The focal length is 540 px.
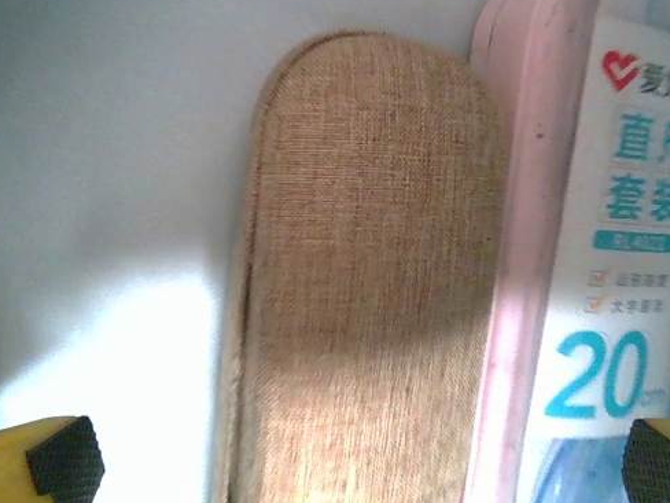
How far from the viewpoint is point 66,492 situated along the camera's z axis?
3.43 inches

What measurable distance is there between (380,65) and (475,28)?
0.046 metres

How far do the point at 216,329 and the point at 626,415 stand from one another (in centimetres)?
11.7

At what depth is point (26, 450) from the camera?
0.079 m

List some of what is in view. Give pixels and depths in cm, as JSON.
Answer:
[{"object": "tan woven pencil case", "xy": [370, 286], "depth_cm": 12.1}]

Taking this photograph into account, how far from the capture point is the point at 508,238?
0.136 metres

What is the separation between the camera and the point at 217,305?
140mm

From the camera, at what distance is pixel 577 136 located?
0.427ft

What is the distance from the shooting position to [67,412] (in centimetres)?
13.0

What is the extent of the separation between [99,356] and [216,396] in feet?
0.100

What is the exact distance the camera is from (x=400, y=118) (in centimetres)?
12.1

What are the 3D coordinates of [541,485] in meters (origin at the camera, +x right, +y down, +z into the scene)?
(0.058, 0.066, 0.150)

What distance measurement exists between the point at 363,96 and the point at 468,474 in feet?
0.342

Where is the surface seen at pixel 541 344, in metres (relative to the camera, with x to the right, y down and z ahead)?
(0.054, 0.024, 0.139)

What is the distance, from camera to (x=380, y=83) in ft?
0.389
